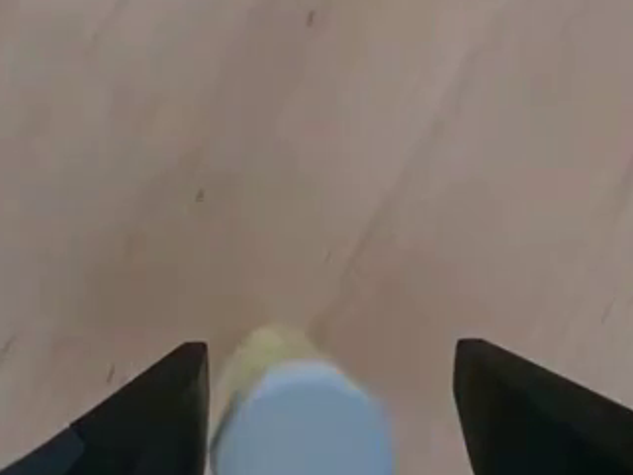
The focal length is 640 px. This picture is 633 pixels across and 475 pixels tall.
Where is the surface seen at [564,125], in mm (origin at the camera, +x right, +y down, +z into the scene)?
(59, -27, 159)

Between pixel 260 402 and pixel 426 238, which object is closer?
pixel 260 402

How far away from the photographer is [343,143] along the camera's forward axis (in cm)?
15.1

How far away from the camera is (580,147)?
0.160m

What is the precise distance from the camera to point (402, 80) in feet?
0.502

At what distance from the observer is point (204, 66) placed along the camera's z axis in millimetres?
146

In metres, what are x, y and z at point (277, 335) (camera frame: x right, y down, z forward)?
(-0.009, 0.023, 0.146)

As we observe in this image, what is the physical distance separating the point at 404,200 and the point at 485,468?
7.3cm

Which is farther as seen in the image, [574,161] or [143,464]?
[574,161]

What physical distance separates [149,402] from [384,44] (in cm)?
10.5

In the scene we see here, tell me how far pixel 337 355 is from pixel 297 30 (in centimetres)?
7.6

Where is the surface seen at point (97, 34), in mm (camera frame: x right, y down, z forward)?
(-50, -46, 142)

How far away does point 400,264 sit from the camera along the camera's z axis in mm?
154

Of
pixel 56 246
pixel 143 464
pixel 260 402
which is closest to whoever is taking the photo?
pixel 143 464

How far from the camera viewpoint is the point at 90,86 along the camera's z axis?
0.467 ft

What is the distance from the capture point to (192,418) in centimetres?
8.6

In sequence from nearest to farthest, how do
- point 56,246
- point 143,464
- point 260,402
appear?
point 143,464
point 260,402
point 56,246

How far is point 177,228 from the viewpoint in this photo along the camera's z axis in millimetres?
146

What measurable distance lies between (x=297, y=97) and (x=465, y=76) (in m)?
0.040

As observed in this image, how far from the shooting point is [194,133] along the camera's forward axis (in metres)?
0.146

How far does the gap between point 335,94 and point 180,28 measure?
0.038m

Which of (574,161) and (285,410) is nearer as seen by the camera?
(285,410)

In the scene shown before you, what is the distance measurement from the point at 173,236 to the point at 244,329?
0.027 meters
